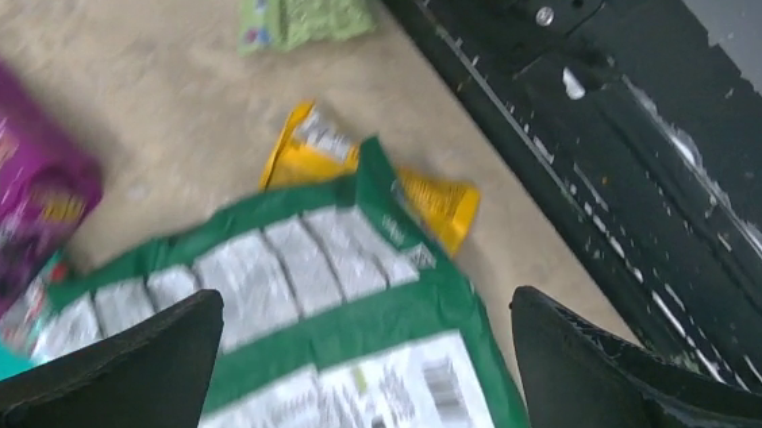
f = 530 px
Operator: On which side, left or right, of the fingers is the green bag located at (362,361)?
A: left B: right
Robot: A
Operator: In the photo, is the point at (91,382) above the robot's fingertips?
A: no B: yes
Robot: A
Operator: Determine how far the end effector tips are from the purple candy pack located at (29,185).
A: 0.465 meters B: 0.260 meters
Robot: B
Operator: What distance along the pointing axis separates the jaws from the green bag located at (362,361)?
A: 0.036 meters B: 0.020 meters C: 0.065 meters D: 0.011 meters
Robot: C
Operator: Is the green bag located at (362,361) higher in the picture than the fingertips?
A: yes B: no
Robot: B
